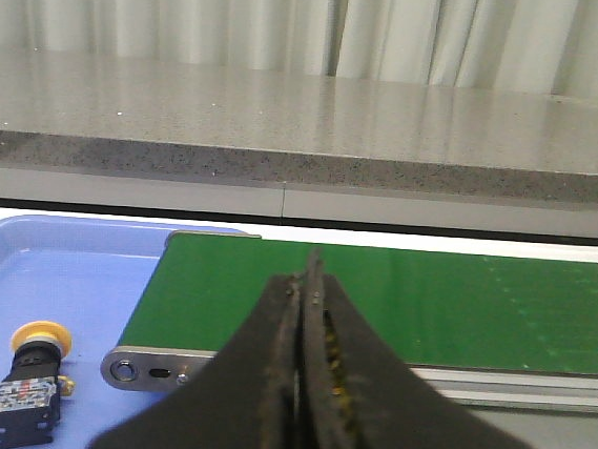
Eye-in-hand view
1. Give the depth of pixel <121, 40> relative to the camera.
(A) 197.2 cm
(B) 57.5 cm
(C) 106.5 cm
(D) 365.4 cm
C
2. what depth is pixel <254, 171> at
(A) 379.6 cm
(B) 205.3 cm
(C) 111.1 cm
(D) 60.1 cm
D
3. Checking: how far is the green belt @ <408, 303> from the blue tray @ <91, 267>?
(A) 30.5 cm
(B) 7.5 cm
(C) 15.1 cm
(D) 3.7 cm
A
4. From where the camera is, is pixel <522, 187> the more distant one compared to the blue tray @ <91, 267>?
(A) No
(B) Yes
B
5. Order the green belt @ <408, 303> and pixel <569, 215> by distance to the camera: which is closest?
(A) pixel <569, 215>
(B) the green belt @ <408, 303>
B
